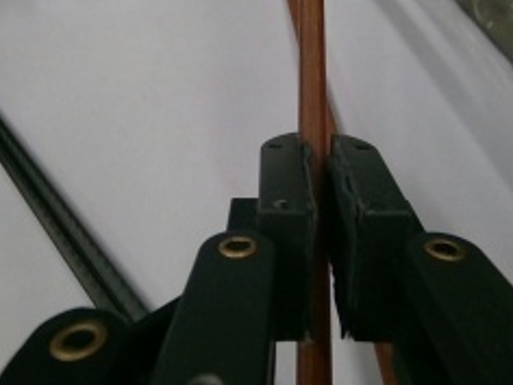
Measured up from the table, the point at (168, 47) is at 0mm.
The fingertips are 56mm off the table.
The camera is 157mm above the table.
